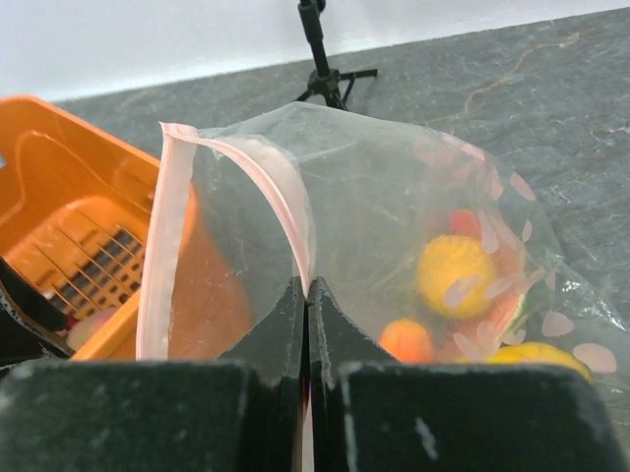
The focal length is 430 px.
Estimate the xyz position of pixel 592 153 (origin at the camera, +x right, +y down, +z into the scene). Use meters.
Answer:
(0.277, -0.082, 0.424)

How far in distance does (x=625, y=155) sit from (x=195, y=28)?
0.610 metres

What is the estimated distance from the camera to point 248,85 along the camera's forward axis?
0.655 m

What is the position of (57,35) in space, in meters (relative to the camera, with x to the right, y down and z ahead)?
(-0.436, -0.339, 0.712)

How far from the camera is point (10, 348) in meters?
0.256

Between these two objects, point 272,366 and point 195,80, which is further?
point 195,80

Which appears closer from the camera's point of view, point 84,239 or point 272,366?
point 272,366

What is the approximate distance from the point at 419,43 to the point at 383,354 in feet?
2.035

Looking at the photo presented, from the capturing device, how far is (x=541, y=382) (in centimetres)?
3.3

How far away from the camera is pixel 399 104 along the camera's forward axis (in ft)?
1.771

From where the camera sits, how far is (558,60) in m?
0.516

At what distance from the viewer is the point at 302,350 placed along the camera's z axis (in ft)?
0.290

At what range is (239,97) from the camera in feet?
2.103

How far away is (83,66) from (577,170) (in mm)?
792

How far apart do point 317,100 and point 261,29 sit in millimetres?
181

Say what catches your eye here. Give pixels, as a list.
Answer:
- pink zipper (290, 210)
- zip-top bag (409, 197)

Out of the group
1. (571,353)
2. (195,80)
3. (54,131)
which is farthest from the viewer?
(195,80)

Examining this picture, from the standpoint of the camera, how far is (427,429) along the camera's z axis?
1.21 inches
